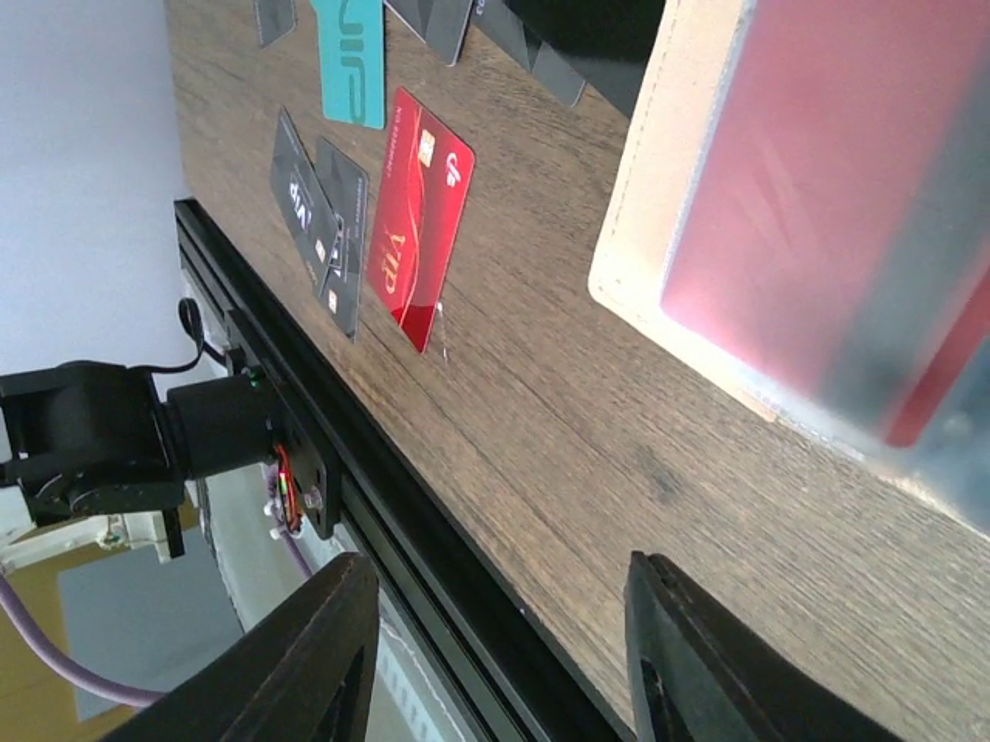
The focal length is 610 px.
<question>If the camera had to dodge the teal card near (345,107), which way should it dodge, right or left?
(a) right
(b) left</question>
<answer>a</answer>
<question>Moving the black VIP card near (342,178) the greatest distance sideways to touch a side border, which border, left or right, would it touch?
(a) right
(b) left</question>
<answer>a</answer>
